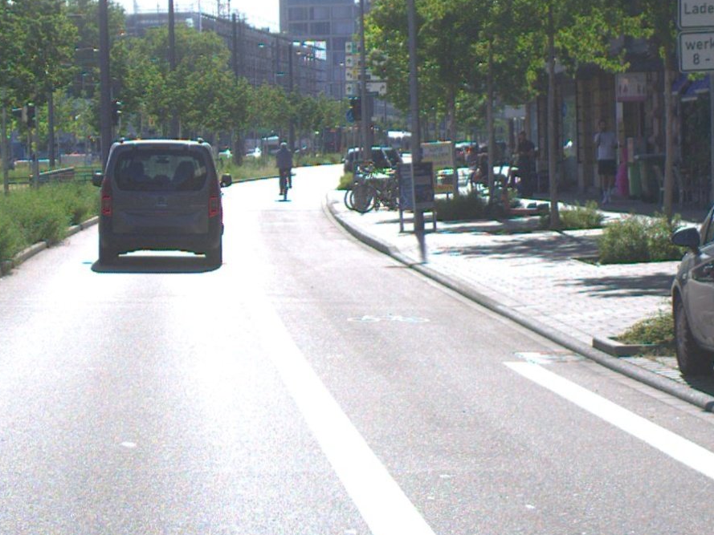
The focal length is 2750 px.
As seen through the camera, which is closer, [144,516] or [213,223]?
[144,516]

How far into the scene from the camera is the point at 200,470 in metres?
13.5

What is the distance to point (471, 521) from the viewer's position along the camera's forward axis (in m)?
11.7

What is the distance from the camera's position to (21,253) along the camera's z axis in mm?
35569

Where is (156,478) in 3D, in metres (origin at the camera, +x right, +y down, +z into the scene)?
(-0.95, 1.00, 13.11)

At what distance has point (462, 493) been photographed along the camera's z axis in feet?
41.7

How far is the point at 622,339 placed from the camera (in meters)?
22.5

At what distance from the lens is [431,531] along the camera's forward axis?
11.5m

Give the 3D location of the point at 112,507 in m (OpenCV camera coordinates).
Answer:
(-1.06, 1.04, 11.92)

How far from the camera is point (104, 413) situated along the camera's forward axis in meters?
16.3

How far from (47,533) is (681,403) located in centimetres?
733

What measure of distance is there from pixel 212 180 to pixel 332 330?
14.5m

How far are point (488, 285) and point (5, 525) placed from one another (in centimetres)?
2058

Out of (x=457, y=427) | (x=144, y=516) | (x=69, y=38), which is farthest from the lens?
(x=69, y=38)

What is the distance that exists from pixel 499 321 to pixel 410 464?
12.2 metres

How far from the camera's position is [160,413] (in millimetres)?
16364

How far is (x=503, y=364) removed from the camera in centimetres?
2075

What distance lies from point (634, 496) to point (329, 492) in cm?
140

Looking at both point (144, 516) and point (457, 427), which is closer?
point (144, 516)

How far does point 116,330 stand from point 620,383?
6247mm

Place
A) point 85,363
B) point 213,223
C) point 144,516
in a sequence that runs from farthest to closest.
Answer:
point 213,223
point 85,363
point 144,516

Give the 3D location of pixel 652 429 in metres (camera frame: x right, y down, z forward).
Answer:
(1.68, 0.92, 15.81)

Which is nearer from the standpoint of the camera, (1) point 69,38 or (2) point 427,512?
(2) point 427,512
